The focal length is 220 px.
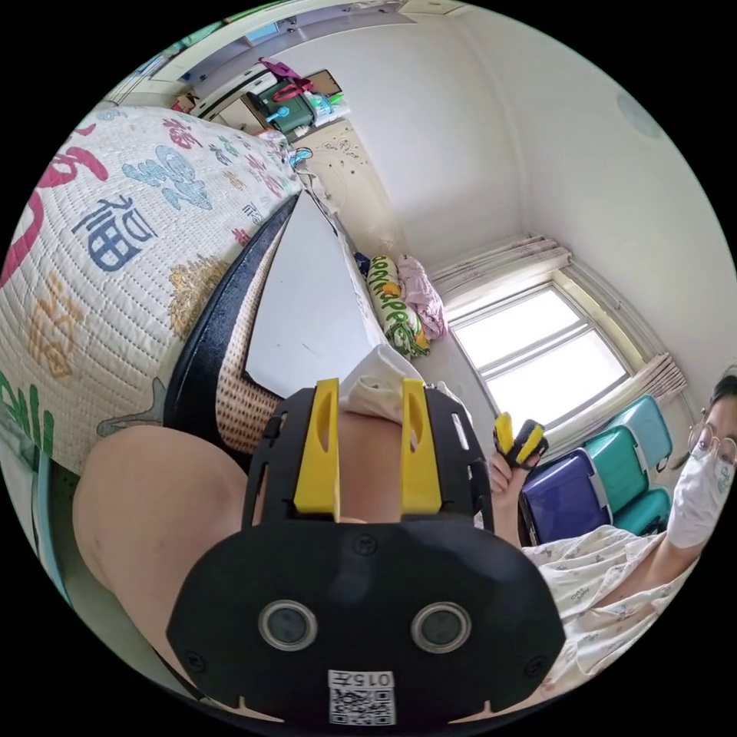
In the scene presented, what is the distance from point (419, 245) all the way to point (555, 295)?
2670 millimetres

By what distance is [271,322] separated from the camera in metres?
0.402

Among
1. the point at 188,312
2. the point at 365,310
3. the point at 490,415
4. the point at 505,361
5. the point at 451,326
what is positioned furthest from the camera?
the point at 451,326

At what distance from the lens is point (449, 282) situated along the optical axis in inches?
129.73

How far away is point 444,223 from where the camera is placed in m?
3.086

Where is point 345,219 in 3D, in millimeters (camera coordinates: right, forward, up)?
(-390, 2802, 2418)

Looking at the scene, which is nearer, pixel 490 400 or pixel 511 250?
pixel 490 400

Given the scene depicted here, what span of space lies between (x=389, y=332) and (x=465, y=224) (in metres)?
2.743

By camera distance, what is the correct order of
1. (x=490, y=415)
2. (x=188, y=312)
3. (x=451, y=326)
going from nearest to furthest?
(x=188, y=312), (x=490, y=415), (x=451, y=326)

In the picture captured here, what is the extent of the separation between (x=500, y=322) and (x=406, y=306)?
1888 millimetres

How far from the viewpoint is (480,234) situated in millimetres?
3279

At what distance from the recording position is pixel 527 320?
2940mm

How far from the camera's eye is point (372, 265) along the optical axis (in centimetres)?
298.5

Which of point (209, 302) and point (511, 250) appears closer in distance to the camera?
point (209, 302)

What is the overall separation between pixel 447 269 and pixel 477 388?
224.9cm

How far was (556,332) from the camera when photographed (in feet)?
8.419

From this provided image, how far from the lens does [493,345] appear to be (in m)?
3.009

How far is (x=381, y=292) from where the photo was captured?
2.599 metres

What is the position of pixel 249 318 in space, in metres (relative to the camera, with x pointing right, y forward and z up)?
(-0.217, 0.345, 0.103)

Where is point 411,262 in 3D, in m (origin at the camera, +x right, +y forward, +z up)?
(0.613, 2.897, 1.667)

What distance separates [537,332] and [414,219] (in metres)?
2.709

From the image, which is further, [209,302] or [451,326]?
[451,326]

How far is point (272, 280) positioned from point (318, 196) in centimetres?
258.5
